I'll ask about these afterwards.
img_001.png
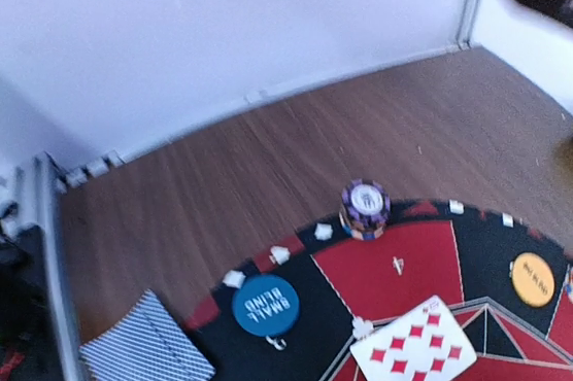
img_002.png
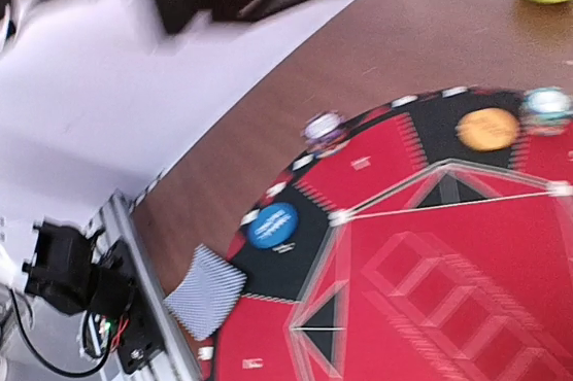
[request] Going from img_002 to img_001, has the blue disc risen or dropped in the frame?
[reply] dropped
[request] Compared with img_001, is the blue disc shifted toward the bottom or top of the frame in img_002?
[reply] top
